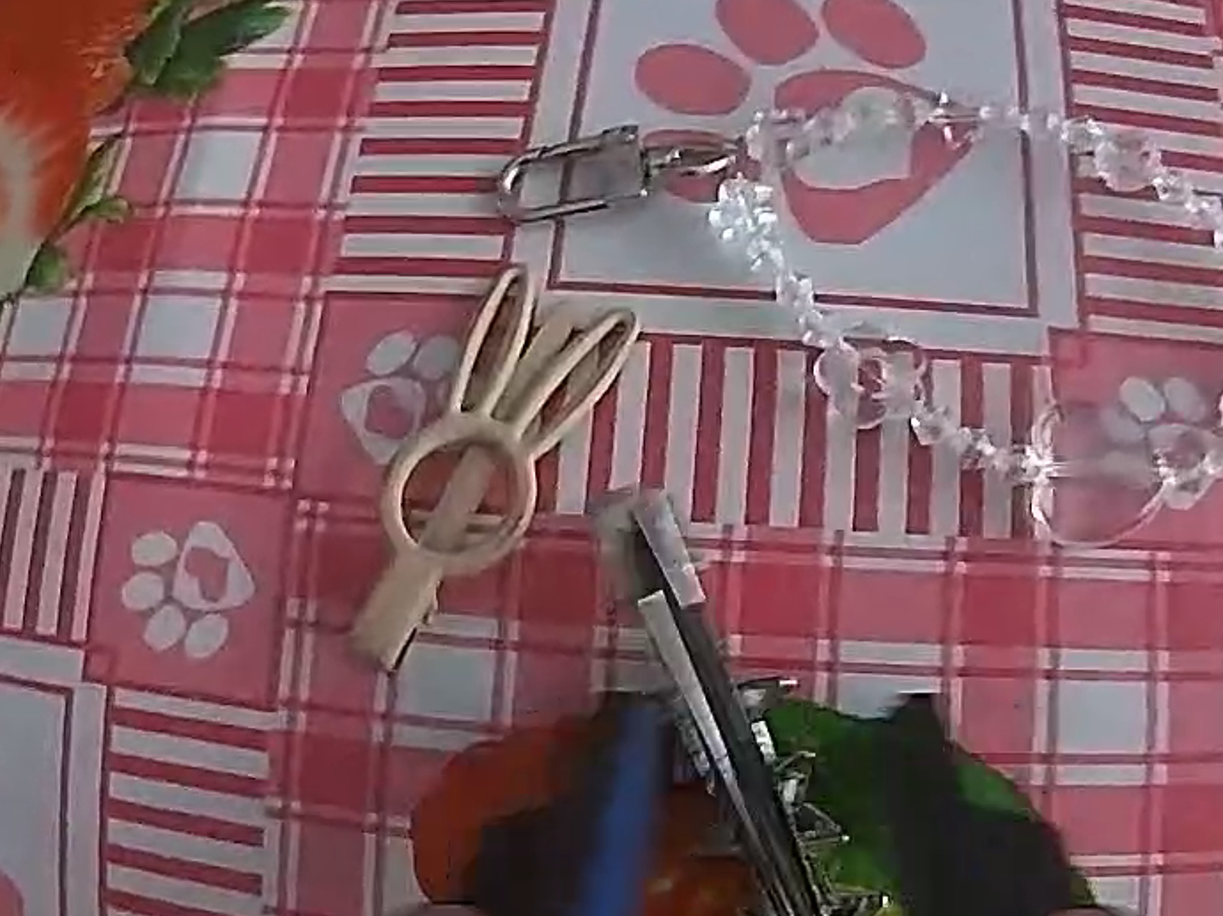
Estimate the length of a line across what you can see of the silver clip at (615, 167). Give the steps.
Physical size ≈ 3.3 cm
Endpoints: (495, 198), (724, 140)
Size in pixels = √((724 - 495)² + (198 - 140)²) = 236 px
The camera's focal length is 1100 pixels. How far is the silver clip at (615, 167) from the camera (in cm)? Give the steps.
Depth = focal length × physical size / size in pixels = 1100 × 3.3 / 236 = 15.4 cm
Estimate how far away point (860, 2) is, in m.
0.155
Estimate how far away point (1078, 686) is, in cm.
12.9
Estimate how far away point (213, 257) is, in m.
0.141
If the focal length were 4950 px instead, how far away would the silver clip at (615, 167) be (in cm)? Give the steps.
Depth = focal length × physical size / size in pixels = 4950 × 3.3 / 236 = 69.2 cm
